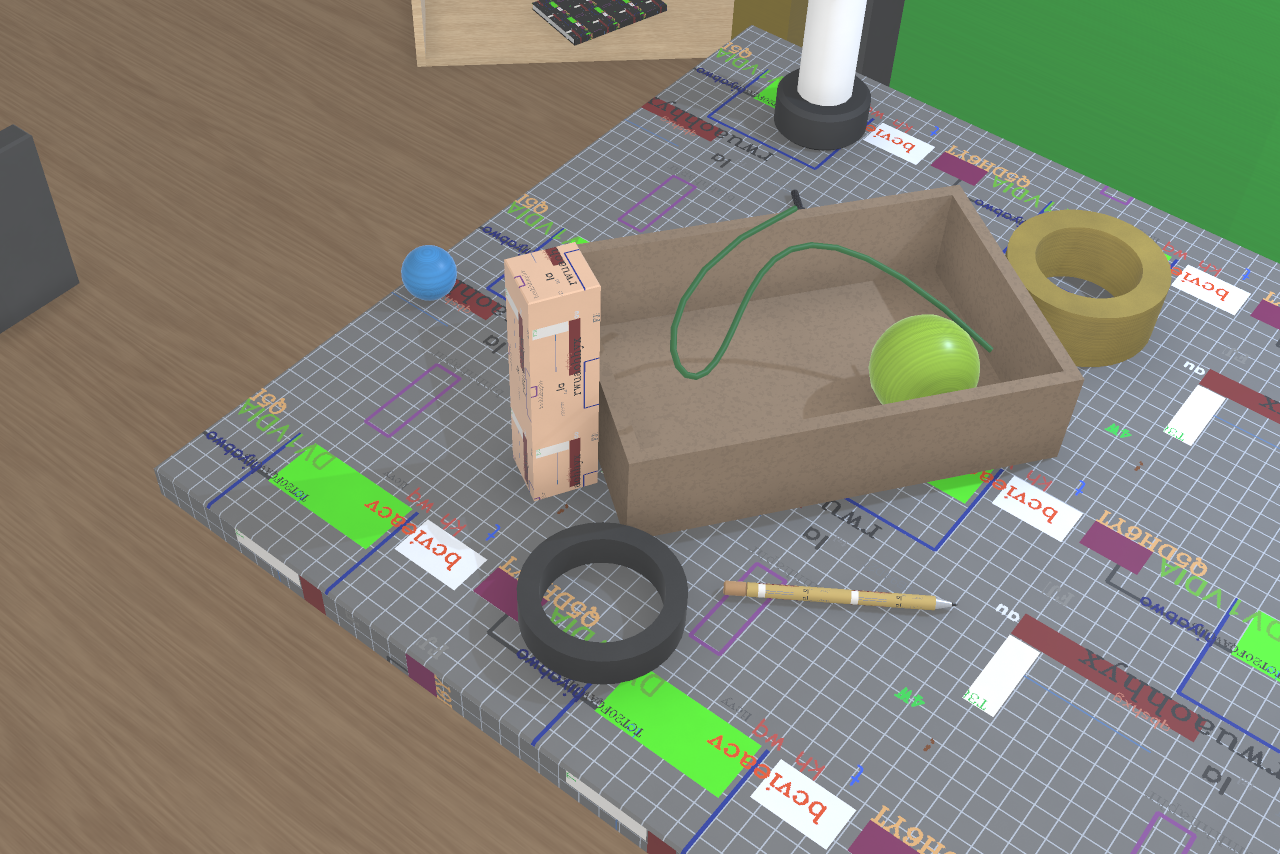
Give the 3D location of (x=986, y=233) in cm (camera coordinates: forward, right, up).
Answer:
(106.8, 24.1, 13.5)

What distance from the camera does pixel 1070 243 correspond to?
3.703 ft

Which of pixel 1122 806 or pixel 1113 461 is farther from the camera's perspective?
pixel 1113 461

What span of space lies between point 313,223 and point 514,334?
1.678 metres

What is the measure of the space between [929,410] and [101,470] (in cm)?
150.6

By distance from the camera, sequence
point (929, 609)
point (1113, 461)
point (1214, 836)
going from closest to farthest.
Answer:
point (1214, 836) → point (929, 609) → point (1113, 461)

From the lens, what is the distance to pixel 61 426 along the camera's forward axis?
2190 mm

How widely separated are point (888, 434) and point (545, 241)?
0.335 metres

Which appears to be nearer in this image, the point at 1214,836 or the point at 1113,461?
the point at 1214,836

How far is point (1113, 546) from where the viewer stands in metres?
0.980

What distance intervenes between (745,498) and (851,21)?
1.379ft

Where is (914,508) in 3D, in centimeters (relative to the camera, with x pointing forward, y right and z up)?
(99.6, 17.8, -5.3)

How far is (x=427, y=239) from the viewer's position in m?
2.485

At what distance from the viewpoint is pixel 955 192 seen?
1.097 m

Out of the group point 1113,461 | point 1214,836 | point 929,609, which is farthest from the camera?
point 1113,461

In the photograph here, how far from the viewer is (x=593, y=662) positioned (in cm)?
88.2

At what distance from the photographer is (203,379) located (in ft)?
7.416

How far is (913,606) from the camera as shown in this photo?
3.074ft

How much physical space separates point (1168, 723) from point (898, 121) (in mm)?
581

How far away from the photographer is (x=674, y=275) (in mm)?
1080

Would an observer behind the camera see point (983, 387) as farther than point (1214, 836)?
Yes

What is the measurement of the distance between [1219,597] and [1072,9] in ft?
2.538

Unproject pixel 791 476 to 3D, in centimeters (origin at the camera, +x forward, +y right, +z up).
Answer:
(96.7, 9.6, -3.1)
